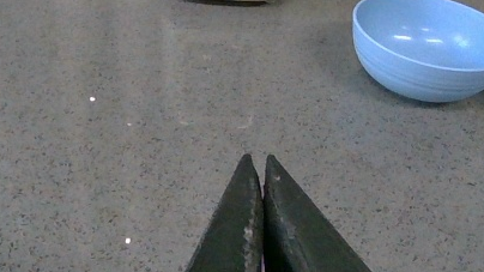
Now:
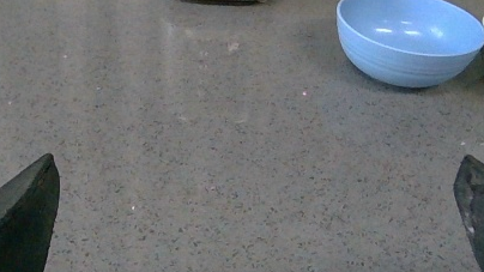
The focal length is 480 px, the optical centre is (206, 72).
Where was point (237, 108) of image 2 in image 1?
[244, 123]
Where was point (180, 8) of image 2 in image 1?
[182, 9]
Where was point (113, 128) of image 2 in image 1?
[107, 146]
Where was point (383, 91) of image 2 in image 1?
[402, 105]
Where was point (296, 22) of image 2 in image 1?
[306, 25]
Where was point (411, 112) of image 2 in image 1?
[433, 129]
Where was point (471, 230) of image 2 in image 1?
on the gripper
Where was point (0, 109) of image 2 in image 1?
out of view
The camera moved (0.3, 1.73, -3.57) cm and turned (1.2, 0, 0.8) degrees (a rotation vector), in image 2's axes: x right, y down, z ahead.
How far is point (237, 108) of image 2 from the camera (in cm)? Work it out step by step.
In image 1: (244, 123)
Lens distortion: small
With the camera's turn undone = (244, 123) rotated by (-1.2, 0, -0.8) degrees = (245, 133)
Parallax in y = 133 - 108 = 25 px
Pixels from centre = 133 - 72 = 61 px
Depth = (focal length * move down - pixels from centre * move ahead) / parallax = (480 * 1.73 - 61 * (-3.57)) / 25 = (830.4 - (-217.77)) / 25 = 1048.17 / 25 = 41.9 cm
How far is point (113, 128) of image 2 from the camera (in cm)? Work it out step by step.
In image 1: (107, 146)
Lens distortion: small
With the camera's turn undone = (107, 146) rotated by (-1.2, 0, -0.8) degrees = (108, 158)
Parallax in y = 158 - 128 = 30 px
Pixels from centre = 158 - 72 = 86 px
Depth = (focal length * move down - pixels from centre * move ahead) / parallax = (480 * 1.73 - 86 * (-3.57)) / 30 = (830.4 - (-307.02)) / 30 = 1137.42 / 30 = 37.9 cm
